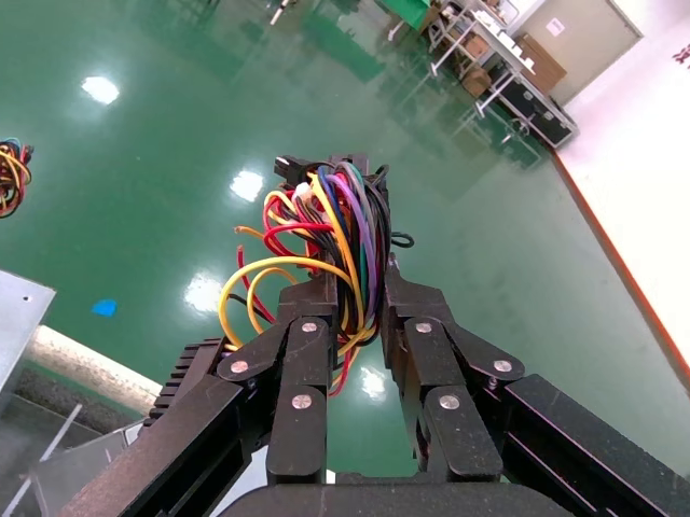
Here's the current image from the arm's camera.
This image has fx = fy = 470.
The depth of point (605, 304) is 15.6 feet.
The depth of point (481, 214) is 13.9 feet.
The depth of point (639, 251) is 17.5 feet.
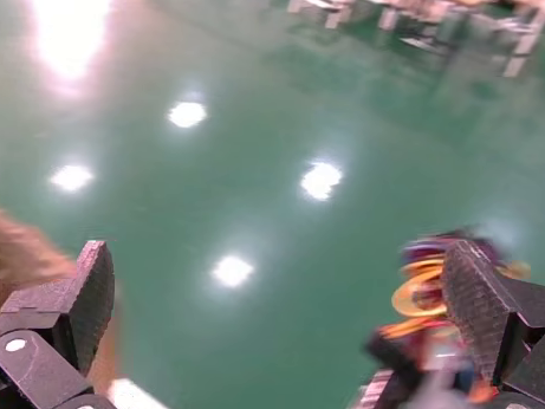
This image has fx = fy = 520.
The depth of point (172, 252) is 5.5 feet.
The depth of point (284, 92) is 9.1 feet.
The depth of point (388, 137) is 8.8 feet.
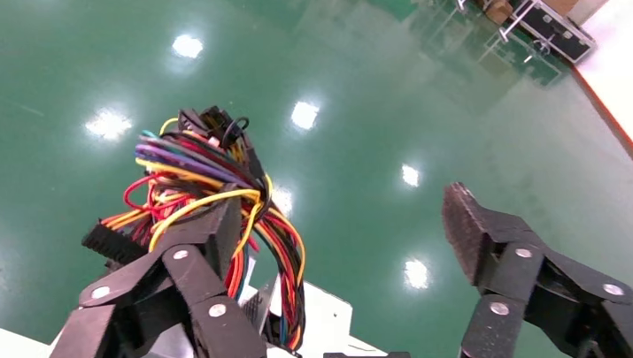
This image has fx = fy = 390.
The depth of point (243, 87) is 6.8 feet.
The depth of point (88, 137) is 4.6 feet.
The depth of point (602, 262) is 10.1 feet.
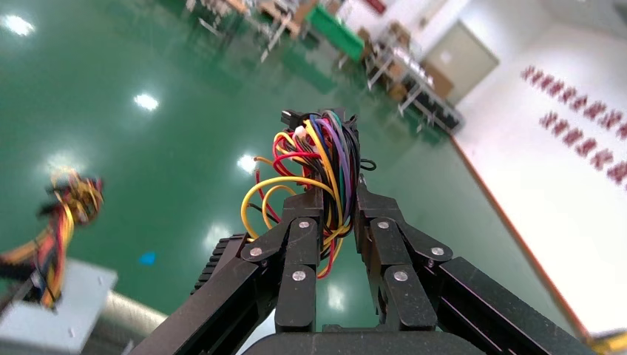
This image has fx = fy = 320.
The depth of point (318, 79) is 16.5 feet.
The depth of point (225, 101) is 9.1 feet.
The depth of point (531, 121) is 18.8 feet.
